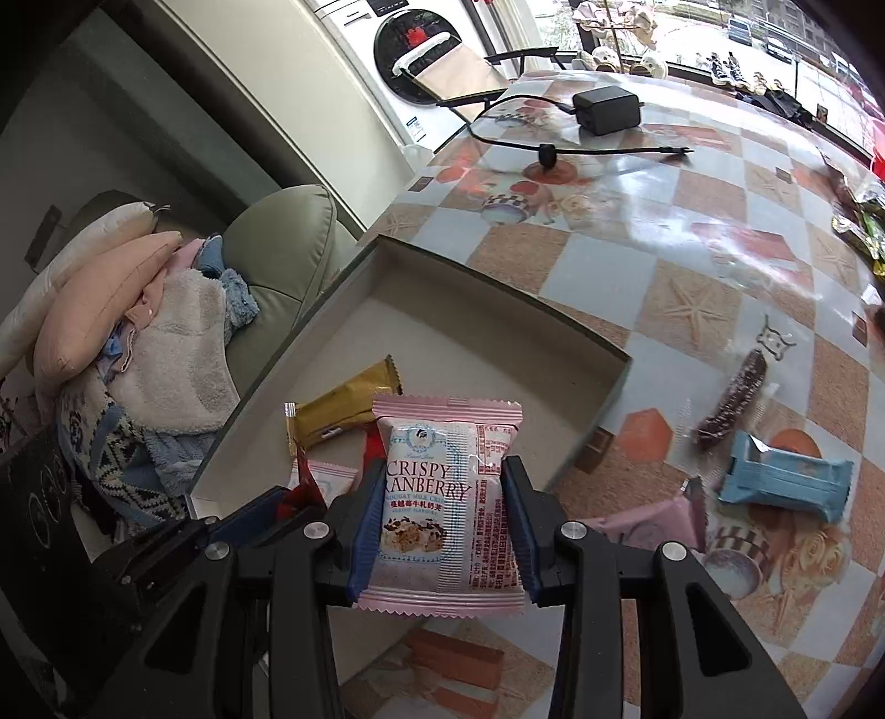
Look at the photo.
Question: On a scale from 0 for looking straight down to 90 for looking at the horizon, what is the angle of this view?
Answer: Approx. 34 deg

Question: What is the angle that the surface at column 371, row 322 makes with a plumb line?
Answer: Approx. 89 deg

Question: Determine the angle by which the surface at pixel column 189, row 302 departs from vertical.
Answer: Approx. 34 deg

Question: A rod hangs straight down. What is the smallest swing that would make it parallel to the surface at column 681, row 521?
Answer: Approx. 83 deg

